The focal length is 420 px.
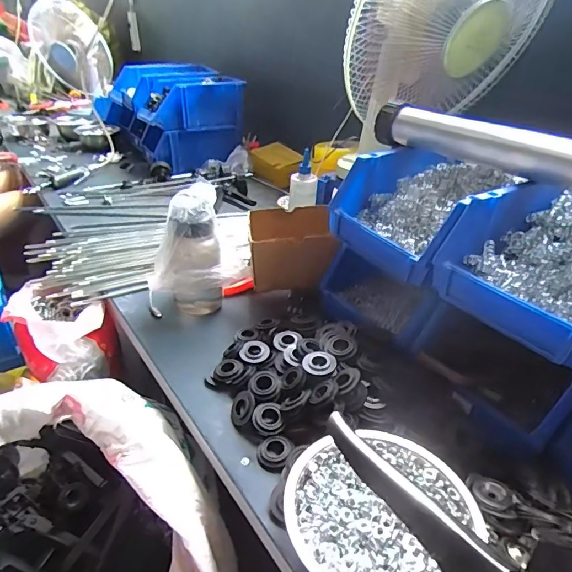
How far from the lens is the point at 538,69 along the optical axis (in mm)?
926

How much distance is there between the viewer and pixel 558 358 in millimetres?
442

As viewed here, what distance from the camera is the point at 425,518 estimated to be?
20.3cm

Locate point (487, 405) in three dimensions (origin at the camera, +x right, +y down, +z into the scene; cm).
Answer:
(26.0, 15.7, 55.0)

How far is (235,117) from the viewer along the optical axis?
1546 mm

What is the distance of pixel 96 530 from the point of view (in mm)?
626

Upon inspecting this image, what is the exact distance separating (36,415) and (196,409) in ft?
0.685

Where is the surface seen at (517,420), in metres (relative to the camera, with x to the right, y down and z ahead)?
(0.290, 0.170, 0.533)

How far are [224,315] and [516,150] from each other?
523 mm

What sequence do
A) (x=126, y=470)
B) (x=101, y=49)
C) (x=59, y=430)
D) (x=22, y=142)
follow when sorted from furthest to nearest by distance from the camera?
(x=101, y=49) → (x=22, y=142) → (x=59, y=430) → (x=126, y=470)

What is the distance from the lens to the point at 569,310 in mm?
480

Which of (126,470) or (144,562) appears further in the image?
(144,562)

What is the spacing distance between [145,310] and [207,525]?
41.4cm

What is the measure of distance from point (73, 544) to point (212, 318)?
42.2 cm

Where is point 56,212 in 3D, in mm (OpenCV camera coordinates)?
(-688, -216, 1249)

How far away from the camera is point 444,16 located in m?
0.867

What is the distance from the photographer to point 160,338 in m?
0.738

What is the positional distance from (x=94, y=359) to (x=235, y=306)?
29.8 cm

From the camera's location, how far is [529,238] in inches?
22.92

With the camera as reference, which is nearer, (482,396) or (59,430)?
(482,396)

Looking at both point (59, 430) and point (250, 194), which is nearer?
point (59, 430)

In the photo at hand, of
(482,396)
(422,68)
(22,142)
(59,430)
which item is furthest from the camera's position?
(22,142)

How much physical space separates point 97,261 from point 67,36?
6.185 ft
